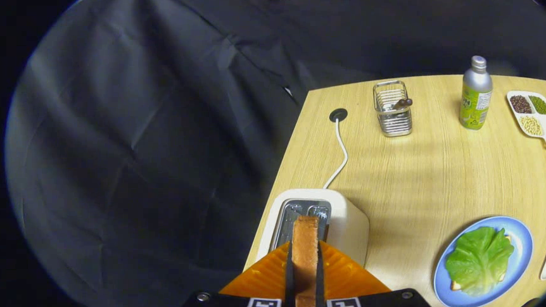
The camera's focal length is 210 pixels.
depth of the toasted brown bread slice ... 4.4 inches
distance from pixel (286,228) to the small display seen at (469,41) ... not in this picture
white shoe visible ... no
